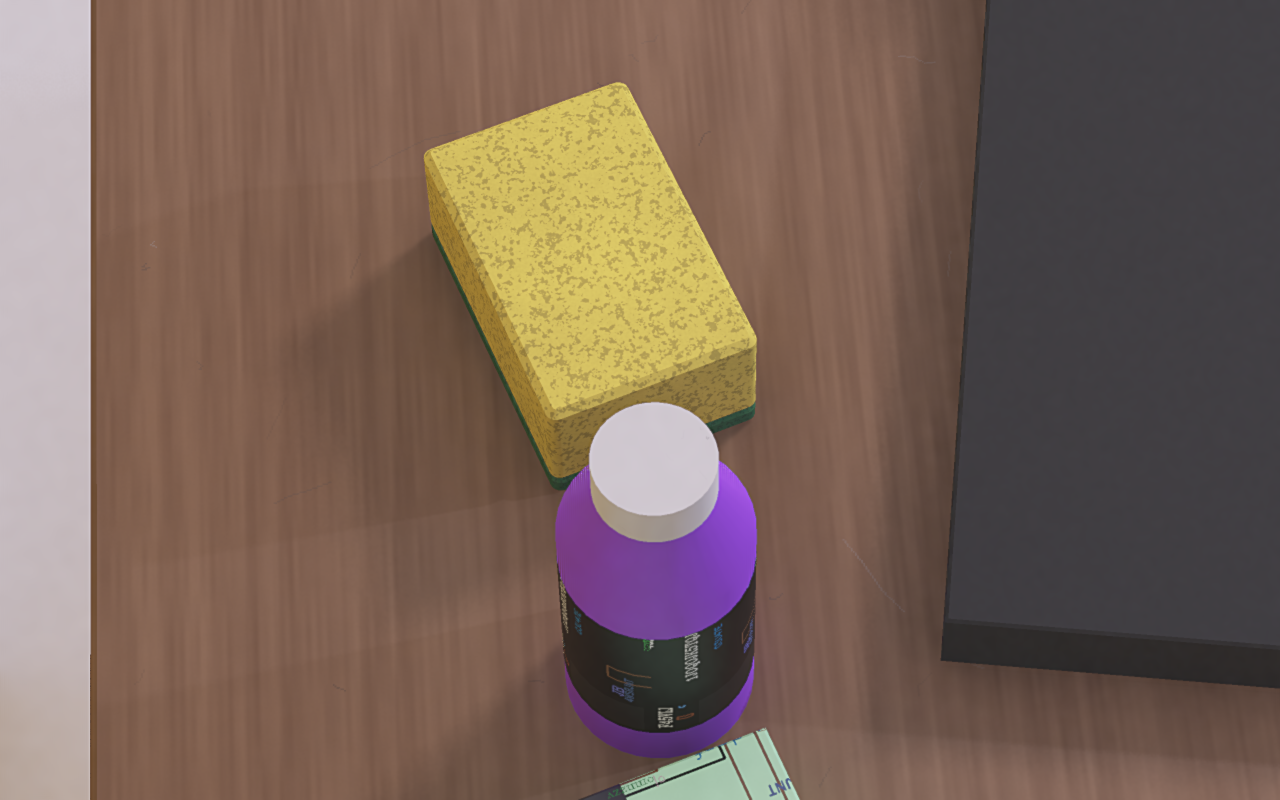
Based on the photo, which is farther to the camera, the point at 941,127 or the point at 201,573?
the point at 941,127

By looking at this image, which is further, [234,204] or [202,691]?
[234,204]

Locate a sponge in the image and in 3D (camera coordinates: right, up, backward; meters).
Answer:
[588, 275], at (-0.013, 0.032, -1.029)

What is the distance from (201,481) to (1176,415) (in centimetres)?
25.5

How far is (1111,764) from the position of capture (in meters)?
1.002

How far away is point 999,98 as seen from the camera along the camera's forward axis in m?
1.074

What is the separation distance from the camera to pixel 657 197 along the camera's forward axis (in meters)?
1.041

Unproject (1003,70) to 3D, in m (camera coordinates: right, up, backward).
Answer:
(0.099, 0.089, -1.079)

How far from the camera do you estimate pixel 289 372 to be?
3.488 ft

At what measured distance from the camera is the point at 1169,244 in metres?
1.050

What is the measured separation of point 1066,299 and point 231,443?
22.4cm

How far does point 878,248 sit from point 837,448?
0.208 ft

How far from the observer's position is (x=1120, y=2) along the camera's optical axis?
42.90 inches

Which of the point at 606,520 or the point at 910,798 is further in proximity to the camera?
the point at 910,798

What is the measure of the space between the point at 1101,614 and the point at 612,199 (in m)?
0.169

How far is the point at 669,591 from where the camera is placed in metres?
0.933

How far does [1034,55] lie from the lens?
1081 mm

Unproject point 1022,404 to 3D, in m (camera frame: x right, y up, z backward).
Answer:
(0.099, -0.001, -1.027)
